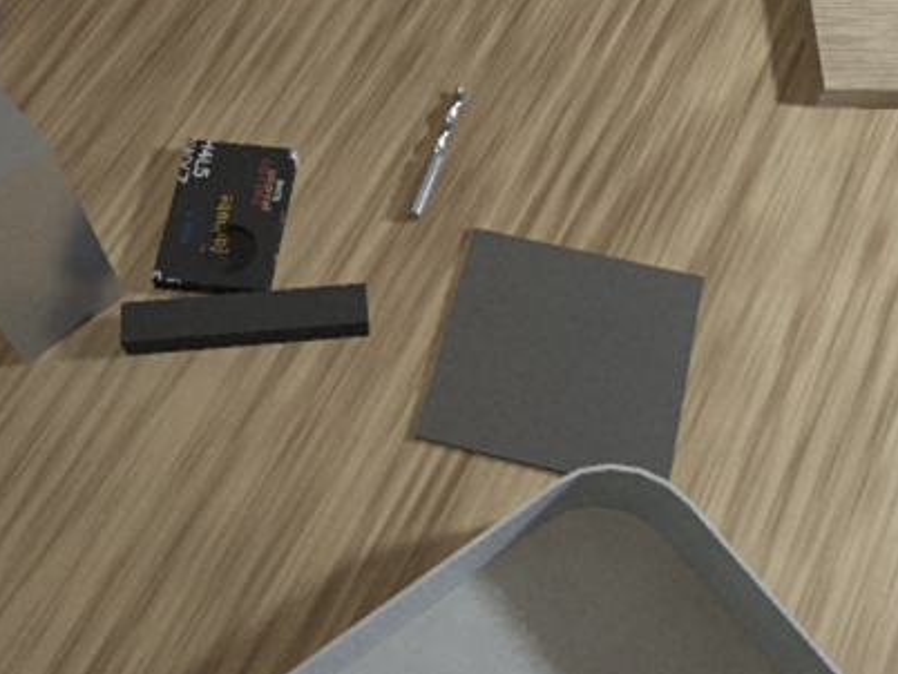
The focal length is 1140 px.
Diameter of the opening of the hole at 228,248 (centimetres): 2.4
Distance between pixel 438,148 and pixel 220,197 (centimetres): 9.8
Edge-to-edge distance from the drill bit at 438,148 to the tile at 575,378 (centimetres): 2.3
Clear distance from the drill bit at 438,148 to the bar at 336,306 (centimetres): 4.2
